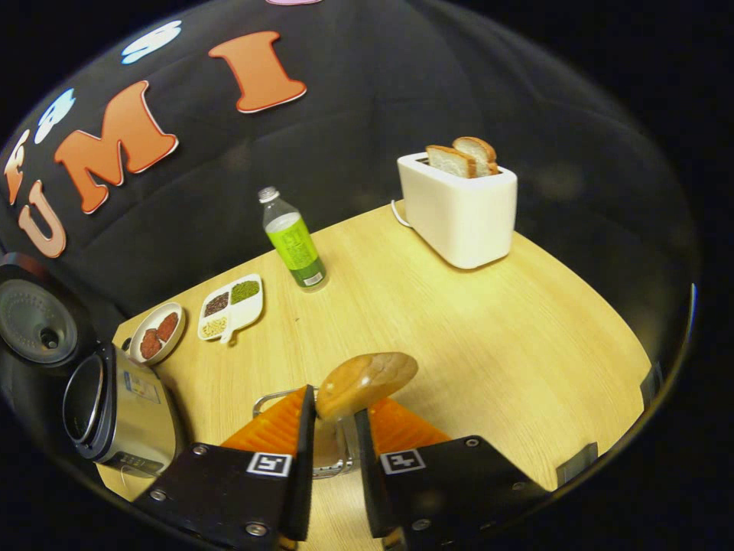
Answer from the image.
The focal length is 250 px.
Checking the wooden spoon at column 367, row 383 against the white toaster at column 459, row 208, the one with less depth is the wooden spoon.
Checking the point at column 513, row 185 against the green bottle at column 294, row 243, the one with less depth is the point at column 513, row 185.
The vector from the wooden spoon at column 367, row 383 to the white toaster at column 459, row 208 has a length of 11.2 inches.
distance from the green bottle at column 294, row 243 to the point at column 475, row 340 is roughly 12.4 inches
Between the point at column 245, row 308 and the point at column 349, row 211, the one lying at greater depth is the point at column 349, row 211.
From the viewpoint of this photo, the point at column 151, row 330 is 17.6 inches away.
